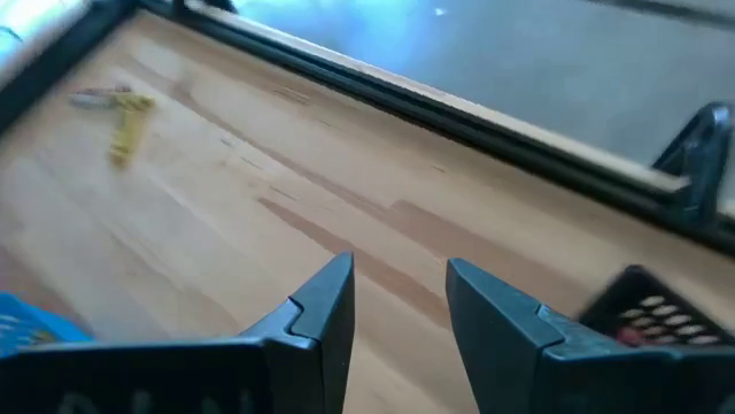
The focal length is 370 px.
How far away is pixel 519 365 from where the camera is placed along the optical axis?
0.066 meters

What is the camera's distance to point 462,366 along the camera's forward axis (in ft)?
0.839

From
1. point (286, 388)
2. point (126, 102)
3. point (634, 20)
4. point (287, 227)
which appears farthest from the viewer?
point (634, 20)

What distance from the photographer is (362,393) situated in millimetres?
262

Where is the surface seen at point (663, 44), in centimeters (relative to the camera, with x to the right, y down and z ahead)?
(103.3, -58.2, 132.0)

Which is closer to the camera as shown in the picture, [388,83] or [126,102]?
[388,83]

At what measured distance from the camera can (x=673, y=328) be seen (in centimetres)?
21.0

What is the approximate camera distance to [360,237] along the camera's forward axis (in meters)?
0.314

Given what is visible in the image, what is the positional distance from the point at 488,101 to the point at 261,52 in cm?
110.5

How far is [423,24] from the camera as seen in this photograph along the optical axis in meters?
1.621

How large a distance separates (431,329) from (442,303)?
2.1cm

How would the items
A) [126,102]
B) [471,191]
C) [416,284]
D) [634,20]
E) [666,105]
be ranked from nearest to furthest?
[416,284] → [471,191] → [126,102] → [666,105] → [634,20]

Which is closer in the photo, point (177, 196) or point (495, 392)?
point (495, 392)

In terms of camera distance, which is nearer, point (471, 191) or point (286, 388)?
point (286, 388)

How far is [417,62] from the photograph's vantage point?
153.3cm

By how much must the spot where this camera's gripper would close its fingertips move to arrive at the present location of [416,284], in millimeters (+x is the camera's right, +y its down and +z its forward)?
(22, 41, 177)

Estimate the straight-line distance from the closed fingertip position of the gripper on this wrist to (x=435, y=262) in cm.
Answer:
18.7

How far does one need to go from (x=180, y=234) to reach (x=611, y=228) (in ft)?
1.216

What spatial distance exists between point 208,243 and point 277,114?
150 millimetres

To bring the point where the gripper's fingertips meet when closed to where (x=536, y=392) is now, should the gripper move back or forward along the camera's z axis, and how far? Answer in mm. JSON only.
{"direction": "back", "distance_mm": 49}

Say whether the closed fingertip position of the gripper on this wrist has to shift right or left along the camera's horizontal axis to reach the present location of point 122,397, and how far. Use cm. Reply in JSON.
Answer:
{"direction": "left", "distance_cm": 3.6}

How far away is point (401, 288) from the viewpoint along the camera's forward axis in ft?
0.946

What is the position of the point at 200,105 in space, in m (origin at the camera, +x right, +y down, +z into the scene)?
(-0.202, -0.118, 0.431)

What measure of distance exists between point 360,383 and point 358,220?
12.8cm

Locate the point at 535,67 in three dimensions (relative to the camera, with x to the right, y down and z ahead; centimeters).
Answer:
(60.6, -52.5, 139.3)

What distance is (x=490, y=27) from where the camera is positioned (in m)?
1.530

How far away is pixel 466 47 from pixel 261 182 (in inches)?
54.84
